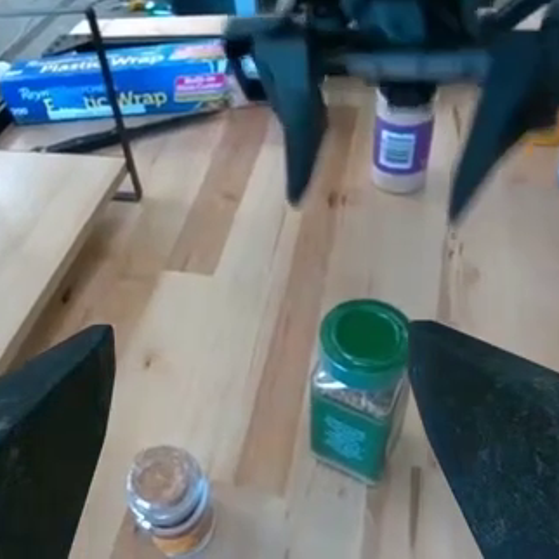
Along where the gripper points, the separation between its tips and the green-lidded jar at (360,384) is 0.123 meters.
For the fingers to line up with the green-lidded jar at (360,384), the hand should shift 0.061 meters right.
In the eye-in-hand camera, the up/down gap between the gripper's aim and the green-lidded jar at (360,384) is 0.089 meters down.
